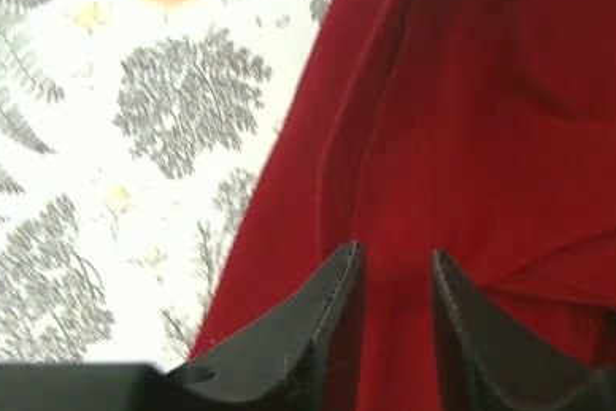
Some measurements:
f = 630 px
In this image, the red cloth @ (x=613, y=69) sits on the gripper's right.
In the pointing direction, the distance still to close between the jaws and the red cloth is 0.068 metres.
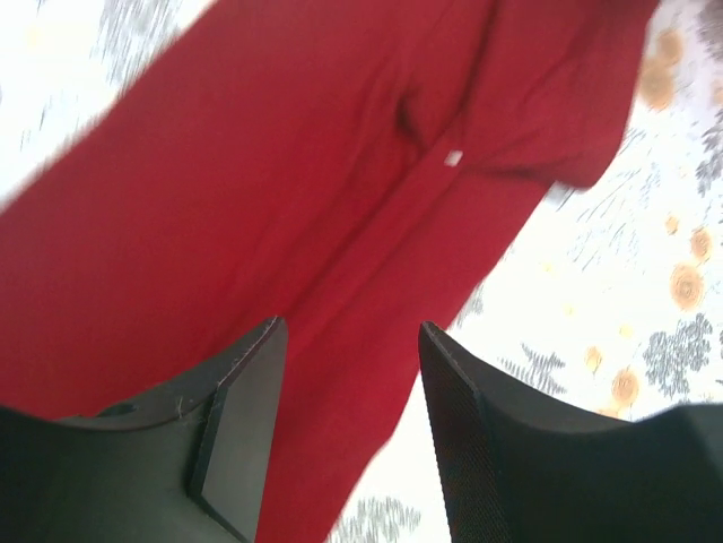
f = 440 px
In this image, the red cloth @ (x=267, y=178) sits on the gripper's left.
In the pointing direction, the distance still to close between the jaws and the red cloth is 0.124 metres.
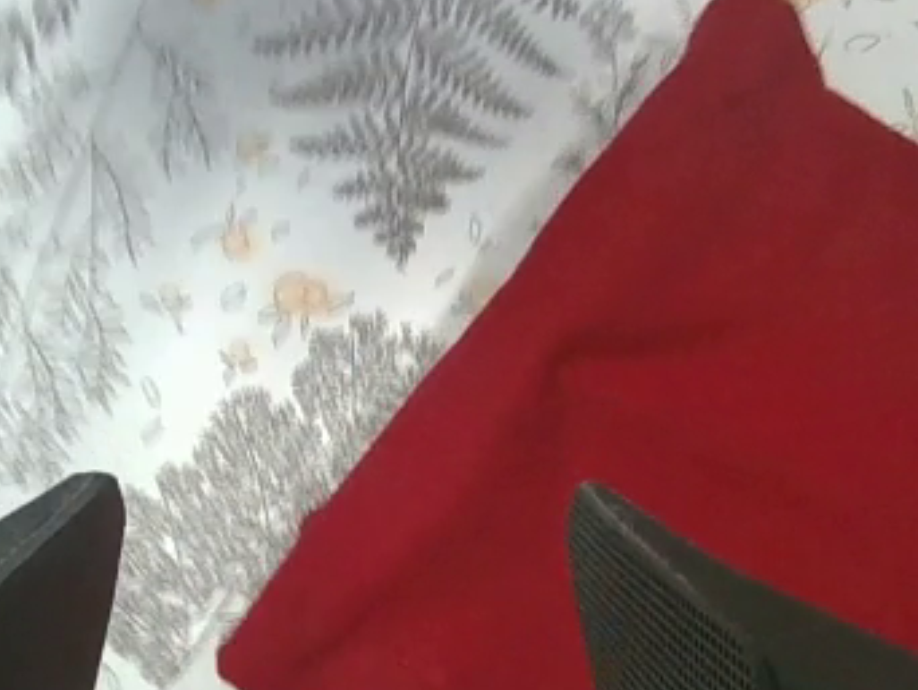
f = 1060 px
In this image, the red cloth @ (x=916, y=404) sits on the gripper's right.
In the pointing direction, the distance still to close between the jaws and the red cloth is 0.105 metres.
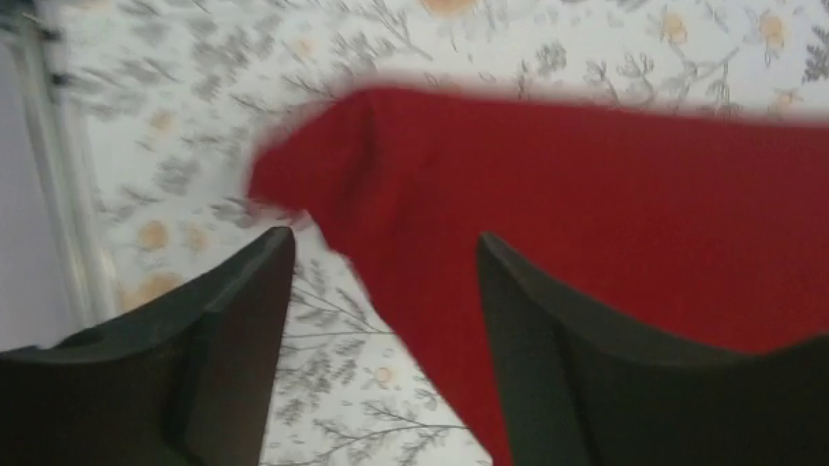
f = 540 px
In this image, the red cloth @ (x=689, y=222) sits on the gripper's right.
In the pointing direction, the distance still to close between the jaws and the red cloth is 0.088 metres.
